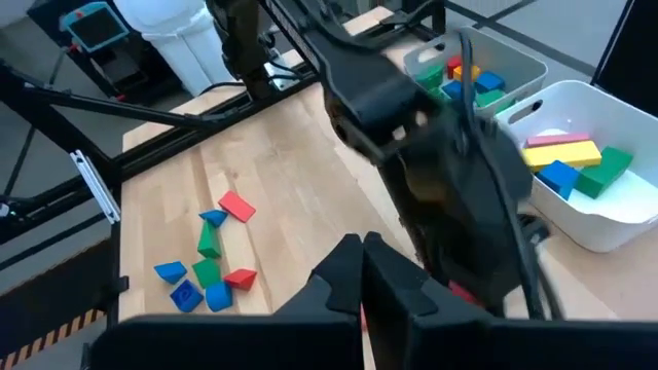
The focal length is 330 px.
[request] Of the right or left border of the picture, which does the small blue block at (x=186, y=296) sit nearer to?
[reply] left
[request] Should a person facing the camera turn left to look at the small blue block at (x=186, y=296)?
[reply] no
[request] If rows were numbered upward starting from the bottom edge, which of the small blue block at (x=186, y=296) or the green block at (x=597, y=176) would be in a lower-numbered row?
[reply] the small blue block
